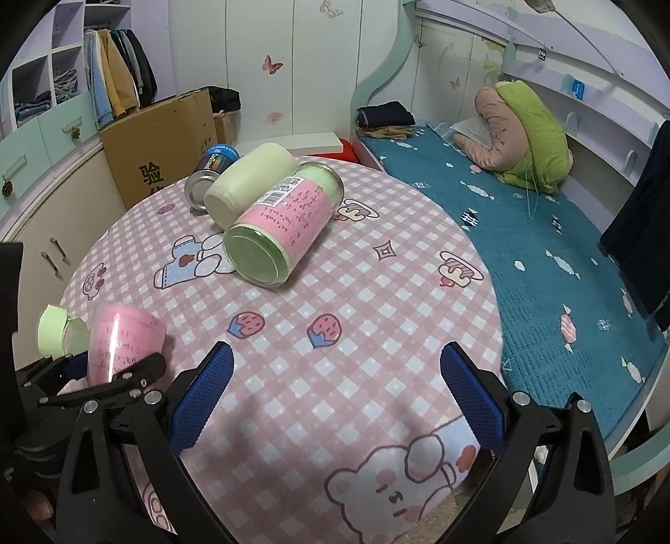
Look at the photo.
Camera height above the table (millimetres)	181
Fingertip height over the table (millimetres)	62
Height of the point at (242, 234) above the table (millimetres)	59
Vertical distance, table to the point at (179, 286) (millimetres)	0
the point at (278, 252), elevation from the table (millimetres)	48
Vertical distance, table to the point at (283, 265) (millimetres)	36
